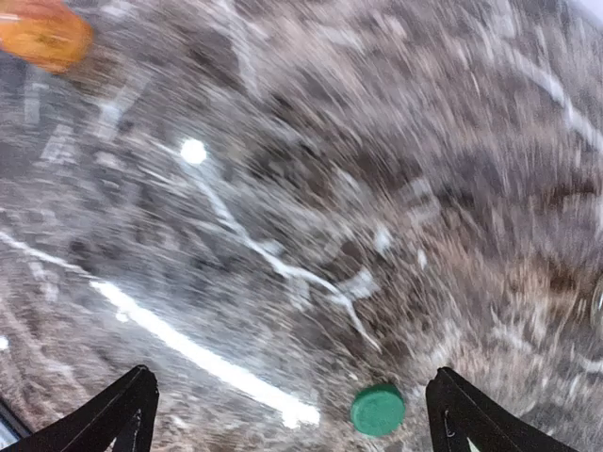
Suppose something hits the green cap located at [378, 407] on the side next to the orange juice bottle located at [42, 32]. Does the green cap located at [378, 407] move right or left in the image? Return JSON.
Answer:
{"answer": "right"}
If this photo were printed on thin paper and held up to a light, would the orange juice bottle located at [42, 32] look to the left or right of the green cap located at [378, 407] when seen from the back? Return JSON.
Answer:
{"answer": "right"}
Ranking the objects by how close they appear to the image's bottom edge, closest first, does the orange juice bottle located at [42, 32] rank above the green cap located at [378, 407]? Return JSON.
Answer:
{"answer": "no"}
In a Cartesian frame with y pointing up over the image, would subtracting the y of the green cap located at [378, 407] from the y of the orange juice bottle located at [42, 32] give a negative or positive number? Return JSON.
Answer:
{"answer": "positive"}
